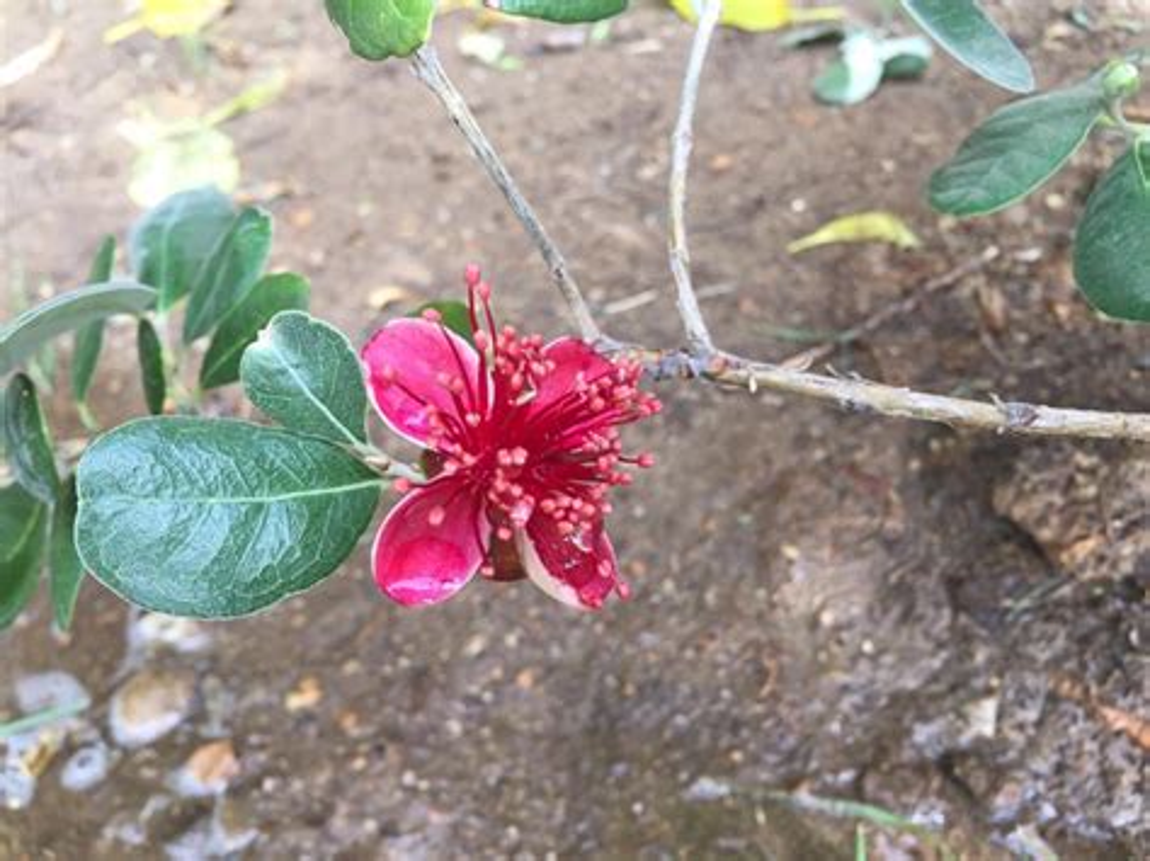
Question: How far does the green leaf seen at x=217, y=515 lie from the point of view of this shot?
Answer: 24.6 centimeters.

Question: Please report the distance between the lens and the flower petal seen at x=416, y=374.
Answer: 26.4 centimeters.

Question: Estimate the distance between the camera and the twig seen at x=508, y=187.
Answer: 27.0 centimeters.

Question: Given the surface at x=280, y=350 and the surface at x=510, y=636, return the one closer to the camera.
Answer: The surface at x=280, y=350.

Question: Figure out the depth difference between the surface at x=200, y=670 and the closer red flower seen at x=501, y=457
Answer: 11.4 centimeters.

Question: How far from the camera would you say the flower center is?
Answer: 26.5 centimeters.

